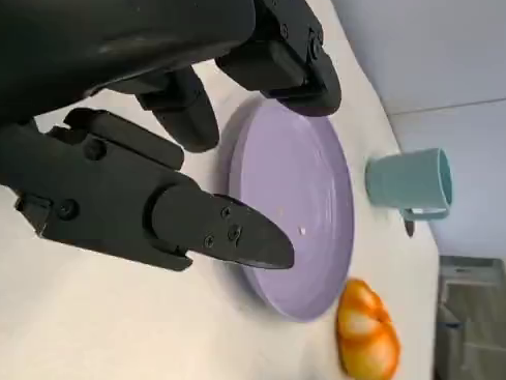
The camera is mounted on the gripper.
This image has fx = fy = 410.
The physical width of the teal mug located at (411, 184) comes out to 11.1 cm.
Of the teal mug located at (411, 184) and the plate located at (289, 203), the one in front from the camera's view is the plate.
